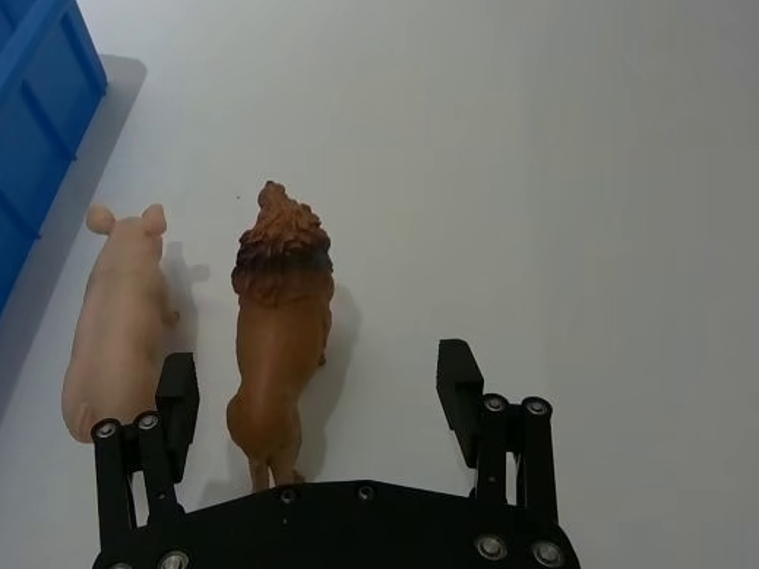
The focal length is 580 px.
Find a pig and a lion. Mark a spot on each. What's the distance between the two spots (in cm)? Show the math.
Pig: at (122, 322), depth ≈ 18.5 cm
Lion: at (281, 322), depth ≈ 17.7 cm
Difference across the image ≈ 5.2 cm
Depth difference = 18.5 − 17.7 = 0.8 cm
Distance = √(difference across the image² + depth difference²) = √(5.2² + 0.8²) = 5.3 cm
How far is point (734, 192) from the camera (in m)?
0.26
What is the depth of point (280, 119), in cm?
30.1
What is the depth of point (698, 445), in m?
0.20
